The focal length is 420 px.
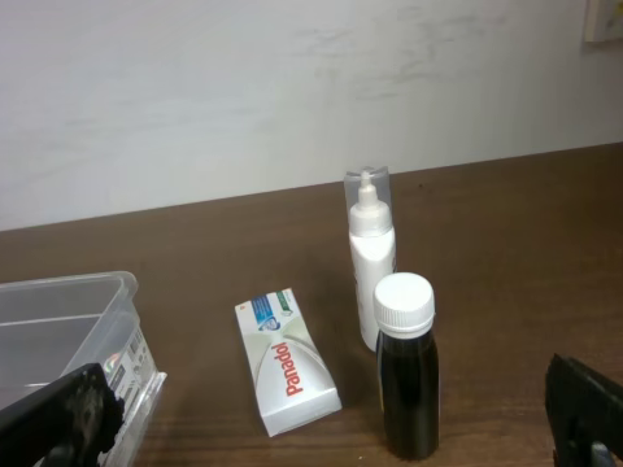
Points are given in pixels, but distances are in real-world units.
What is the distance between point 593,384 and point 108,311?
0.255 metres

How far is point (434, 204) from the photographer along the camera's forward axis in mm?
520

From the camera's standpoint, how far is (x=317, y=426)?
281mm

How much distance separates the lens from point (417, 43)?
1.768ft

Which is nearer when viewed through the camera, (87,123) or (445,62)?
(445,62)

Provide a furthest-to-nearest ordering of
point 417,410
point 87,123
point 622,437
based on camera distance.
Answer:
point 87,123 > point 417,410 > point 622,437

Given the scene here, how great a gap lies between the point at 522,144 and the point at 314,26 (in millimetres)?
333

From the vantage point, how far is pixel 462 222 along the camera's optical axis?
0.473 metres

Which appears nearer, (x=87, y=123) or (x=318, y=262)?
(x=318, y=262)

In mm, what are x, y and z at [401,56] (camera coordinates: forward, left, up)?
(548, -118, 231)

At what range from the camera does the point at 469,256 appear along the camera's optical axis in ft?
1.362

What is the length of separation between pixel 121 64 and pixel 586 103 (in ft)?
2.070

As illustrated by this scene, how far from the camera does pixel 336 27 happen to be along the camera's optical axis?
1.765ft

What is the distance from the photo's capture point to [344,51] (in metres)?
0.552

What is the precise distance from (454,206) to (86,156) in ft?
1.732

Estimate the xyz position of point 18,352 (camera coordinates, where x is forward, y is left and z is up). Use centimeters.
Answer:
(34.5, 24.2, -9.8)

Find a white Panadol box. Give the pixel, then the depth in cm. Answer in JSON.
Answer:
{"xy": [286, 361], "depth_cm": 29.9}

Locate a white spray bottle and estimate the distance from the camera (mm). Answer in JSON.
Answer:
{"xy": [369, 261], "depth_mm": 278}

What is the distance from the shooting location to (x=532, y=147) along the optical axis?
1.970ft

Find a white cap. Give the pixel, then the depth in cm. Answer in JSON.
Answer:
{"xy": [405, 304], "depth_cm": 20.4}
